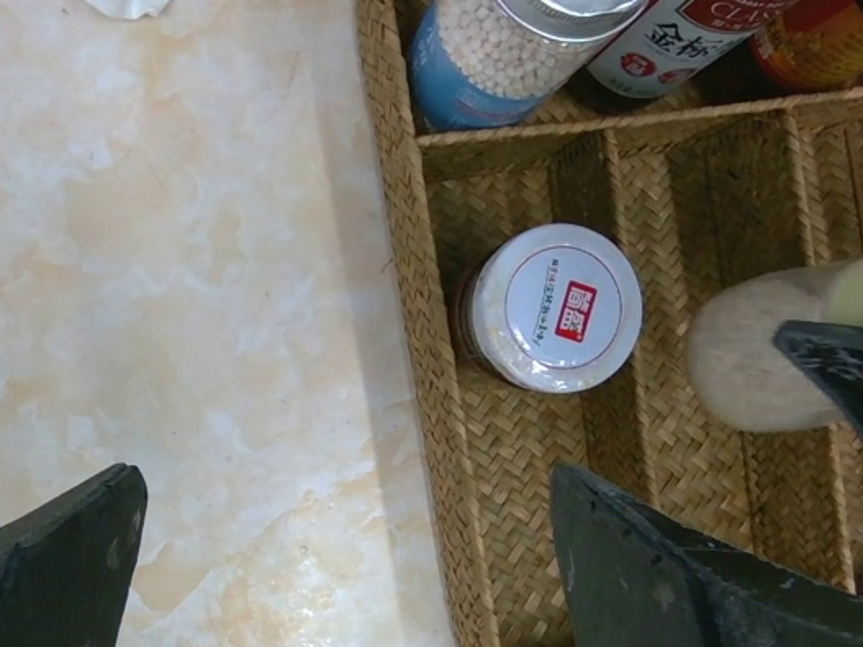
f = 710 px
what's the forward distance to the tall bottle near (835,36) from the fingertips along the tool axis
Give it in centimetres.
21
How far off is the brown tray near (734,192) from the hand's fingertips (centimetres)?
30
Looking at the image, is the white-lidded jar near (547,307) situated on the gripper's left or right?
right
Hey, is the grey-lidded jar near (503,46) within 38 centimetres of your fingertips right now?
Yes.
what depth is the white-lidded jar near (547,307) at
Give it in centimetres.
25
